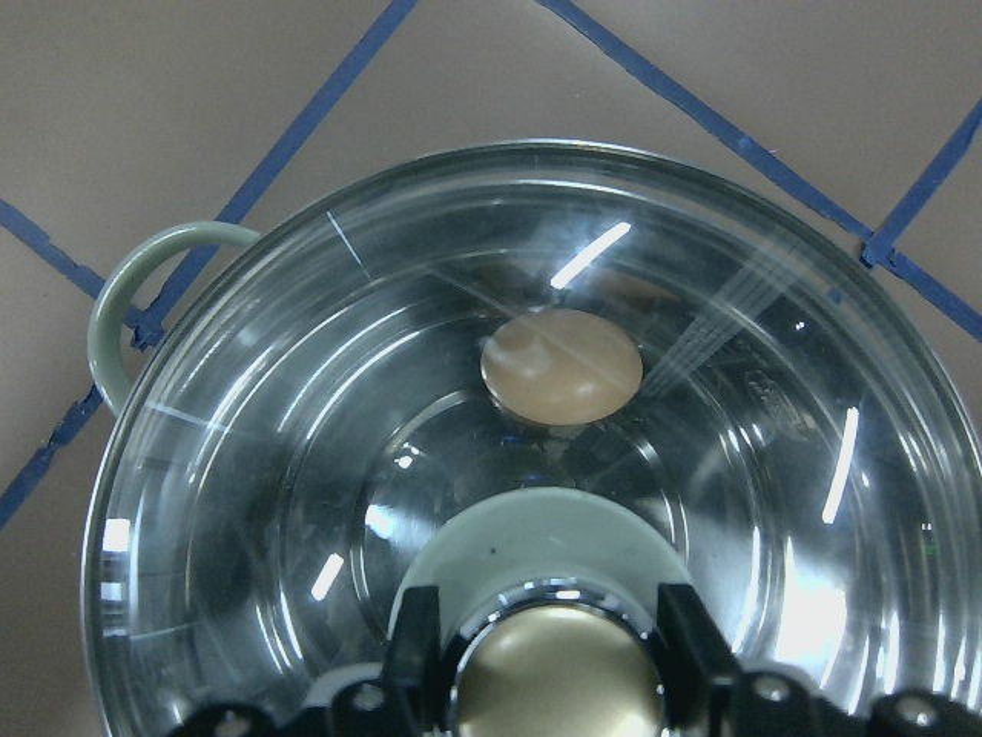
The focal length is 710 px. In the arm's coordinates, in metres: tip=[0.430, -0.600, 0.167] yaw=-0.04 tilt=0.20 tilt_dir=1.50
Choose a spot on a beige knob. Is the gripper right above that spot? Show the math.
Beige knob: at (557, 671)
Where the gripper would land: (546, 625)
Error right in the picture: about 0.000 m
Error up in the picture: about -0.001 m
Picture right, in the arm's axes = (cos(yaw), sin(yaw)) = (cos(-0.04), sin(-0.04)) = (0.999, -0.040)
Picture up, in the arm's axes = (-sin(yaw), cos(yaw)) = (0.040, 0.999)
Move = error right * picture right + error up * picture up = 0.000 * (0.999, -0.040) + (-0.001) * (0.040, 0.999) = (0.000, -0.001) m
Target = tip + move = (0.430, -0.600) + (0.000, -0.001) = (0.430, -0.601) m
Length of the move = sqrt(0.000^2 + (-0.001)^2) = 0.001 m
Lined up (within 0.02 m)? 0.001 < 0.02, so yes
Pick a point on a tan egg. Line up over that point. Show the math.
Tan egg: at (560, 367)
Where the gripper would land: (546, 625)
Error right in the picture: about 0.013 m
Error up in the picture: about 0.067 m
Picture right, in the arm's axes = (cos(yaw), sin(yaw)) = (cos(-0.04), sin(-0.04)) = (0.999, -0.040)
Picture up, in the arm's axes = (-sin(yaw), cos(yaw)) = (0.040, 0.999)
Move = error right * picture right + error up * picture up = 0.013 * (0.999, -0.040) + 0.067 * (0.040, 0.999) = (0.016, 0.066) m
Target = tip + move = (0.430, -0.600) + (0.016, 0.066) = (0.446, -0.534) m
Length of the move = sqrt(0.016^2 + 0.066^2) = 0.068 m
Lined up before the move (within 0.02 m)? 0.068 >= 0.02, so no
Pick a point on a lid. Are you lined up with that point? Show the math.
Lid: at (329, 407)
Where the gripper would land: (546, 625)
Error right in the picture: about -0.070 m
Error up in the picture: about 0.053 m
Picture right, in the arm's axes = (cos(yaw), sin(yaw)) = (cos(-0.04), sin(-0.04)) = (0.999, -0.040)
Picture up, in the arm's axes = (-sin(yaw), cos(yaw)) = (0.040, 0.999)
Move = error right * picture right + error up * picture up = -0.070 * (0.999, -0.040) + 0.053 * (0.040, 0.999) = (-0.068, 0.056) m
Target = tip + move = (0.430, -0.600) + (-0.068, 0.056) = (0.362, -0.544) m
Length of the move = sqrt((-0.068)^2 + 0.056^2) = 0.088 m
Lined up (within 0.02 m)? 0.088 >= 0.02, so no
